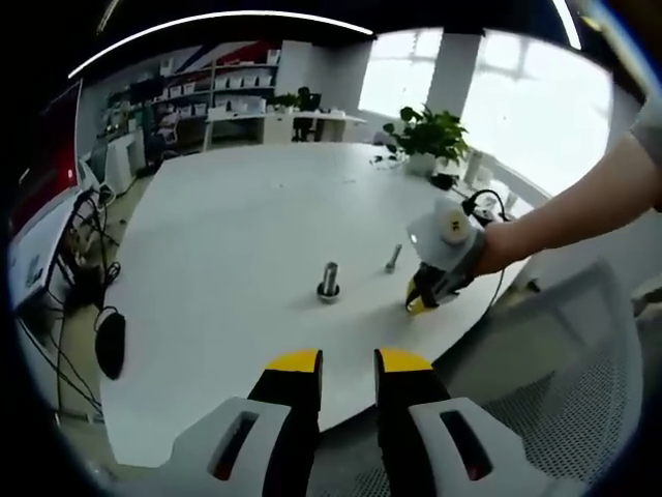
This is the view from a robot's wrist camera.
the spot at pixel (440, 196) camera distance - 81.7 centimeters.
the spot at pixel (189, 174) camera distance - 64.1 centimeters.
the spot at pixel (499, 121) camera distance - 177.1 centimeters.
the spot at pixel (425, 307) camera distance - 30.9 centimeters.
the spot at pixel (200, 348) camera distance - 23.5 centimeters.
the spot at pixel (442, 283) camera distance - 27.8 centimeters.
